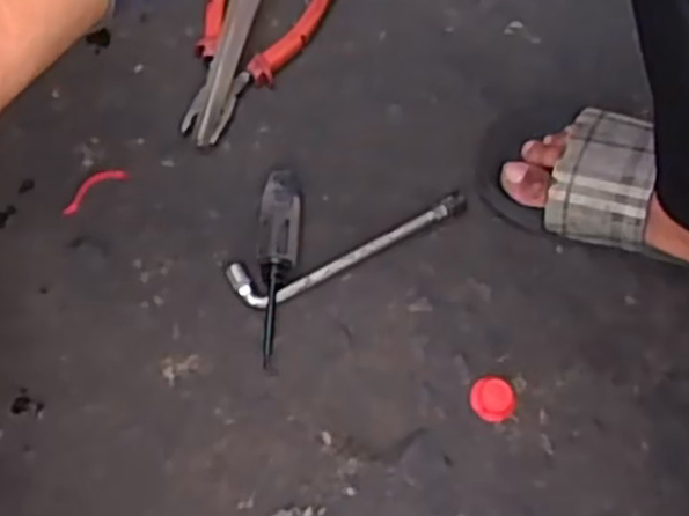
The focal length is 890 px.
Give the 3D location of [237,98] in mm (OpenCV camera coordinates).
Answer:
(-88, -132, 737)

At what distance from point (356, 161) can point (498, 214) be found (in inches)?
4.87

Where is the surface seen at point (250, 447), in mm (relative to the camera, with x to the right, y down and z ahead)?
(-68, 136, 642)

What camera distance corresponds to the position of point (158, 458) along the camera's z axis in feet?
2.09

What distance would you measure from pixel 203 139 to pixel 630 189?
335 mm

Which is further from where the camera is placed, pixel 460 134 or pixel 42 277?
pixel 460 134

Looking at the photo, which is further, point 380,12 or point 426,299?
point 380,12

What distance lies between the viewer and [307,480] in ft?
2.08

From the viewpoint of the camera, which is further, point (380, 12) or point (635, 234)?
point (380, 12)

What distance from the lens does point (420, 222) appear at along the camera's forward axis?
2.317 feet

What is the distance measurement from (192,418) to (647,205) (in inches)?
14.43

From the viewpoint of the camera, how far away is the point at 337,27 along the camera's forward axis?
2.503 feet

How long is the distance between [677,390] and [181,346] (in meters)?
0.38

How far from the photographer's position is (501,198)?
27.75 inches

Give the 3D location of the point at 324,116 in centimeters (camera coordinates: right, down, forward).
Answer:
(-1.7, -11.9, 74.9)

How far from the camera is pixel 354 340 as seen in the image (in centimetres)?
68.0

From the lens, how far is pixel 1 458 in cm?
63.2

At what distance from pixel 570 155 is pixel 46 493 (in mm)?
458

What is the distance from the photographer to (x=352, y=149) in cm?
73.8

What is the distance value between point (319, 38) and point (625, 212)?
0.29 metres

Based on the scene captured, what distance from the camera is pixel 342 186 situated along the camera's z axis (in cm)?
72.2
